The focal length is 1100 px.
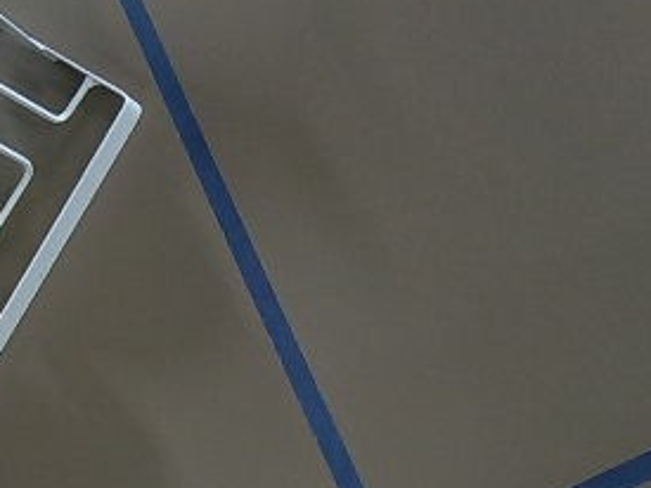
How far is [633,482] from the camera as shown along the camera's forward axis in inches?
15.96

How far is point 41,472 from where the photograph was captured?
476 mm

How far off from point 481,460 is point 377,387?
51 millimetres

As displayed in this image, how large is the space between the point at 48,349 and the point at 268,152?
132 mm

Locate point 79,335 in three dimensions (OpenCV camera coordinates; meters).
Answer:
(-0.110, 0.041, 0.486)

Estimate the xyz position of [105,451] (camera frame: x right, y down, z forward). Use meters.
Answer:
(-0.096, 0.090, 0.469)

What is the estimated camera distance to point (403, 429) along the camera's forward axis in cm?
43.4

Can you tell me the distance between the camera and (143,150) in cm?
49.9

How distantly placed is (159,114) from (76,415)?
0.458 feet

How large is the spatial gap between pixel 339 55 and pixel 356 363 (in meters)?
0.134

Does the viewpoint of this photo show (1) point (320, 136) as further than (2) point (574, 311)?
Yes

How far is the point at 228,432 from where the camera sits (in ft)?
1.494

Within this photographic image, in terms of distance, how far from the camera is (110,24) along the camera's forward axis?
0.520 meters

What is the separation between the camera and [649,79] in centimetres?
44.1

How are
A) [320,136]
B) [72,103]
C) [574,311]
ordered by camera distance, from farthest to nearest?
[72,103]
[320,136]
[574,311]

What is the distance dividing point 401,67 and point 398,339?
0.115 meters

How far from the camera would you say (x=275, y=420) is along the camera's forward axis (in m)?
0.450

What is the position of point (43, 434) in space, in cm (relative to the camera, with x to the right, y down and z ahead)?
(-12.5, 8.5, 48.0)

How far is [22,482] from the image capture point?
47.7cm

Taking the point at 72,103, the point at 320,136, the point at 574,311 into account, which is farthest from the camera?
the point at 72,103

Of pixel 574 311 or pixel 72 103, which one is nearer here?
pixel 574 311

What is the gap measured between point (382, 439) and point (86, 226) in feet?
0.554
